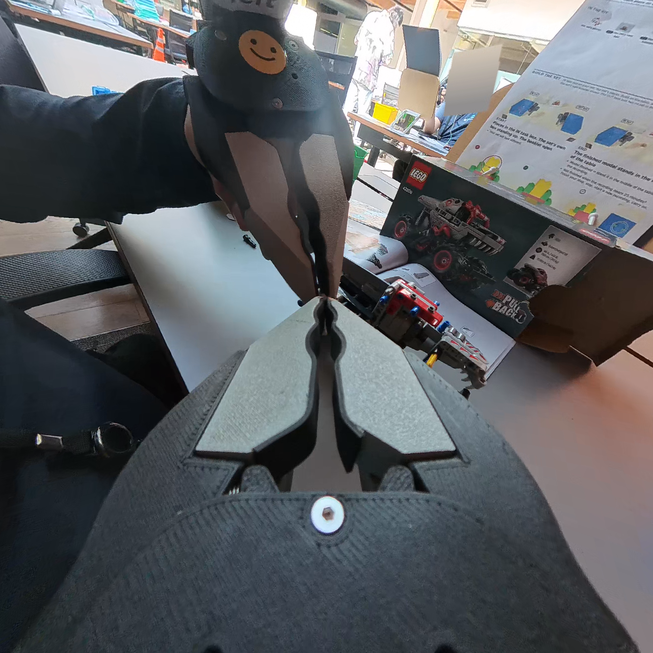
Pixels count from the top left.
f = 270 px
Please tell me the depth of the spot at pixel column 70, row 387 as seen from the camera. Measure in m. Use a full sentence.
The spot at pixel column 70, row 387 lies at roughly 0.21 meters from the camera.

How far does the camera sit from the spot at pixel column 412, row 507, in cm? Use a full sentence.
The spot at pixel column 412, row 507 is at a depth of 5 centimeters.

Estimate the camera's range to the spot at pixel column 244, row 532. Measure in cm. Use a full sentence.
Seen from the camera, the spot at pixel column 244, row 532 lies at a depth of 5 centimeters.

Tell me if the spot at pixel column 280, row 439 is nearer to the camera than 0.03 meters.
no

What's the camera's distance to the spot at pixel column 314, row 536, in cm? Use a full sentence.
The spot at pixel column 314, row 536 has a depth from the camera of 5 centimeters.

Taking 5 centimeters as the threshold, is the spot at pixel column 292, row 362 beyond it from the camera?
yes

